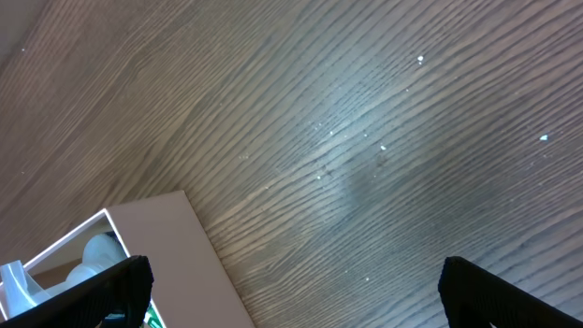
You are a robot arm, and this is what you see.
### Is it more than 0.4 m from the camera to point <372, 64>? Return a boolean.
false

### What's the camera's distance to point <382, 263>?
about 0.292 m

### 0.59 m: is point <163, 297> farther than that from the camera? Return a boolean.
false

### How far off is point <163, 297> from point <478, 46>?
about 0.345 m

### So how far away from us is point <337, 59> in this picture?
about 0.293 m

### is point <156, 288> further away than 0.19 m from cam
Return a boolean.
true

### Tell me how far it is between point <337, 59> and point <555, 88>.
about 0.180 m

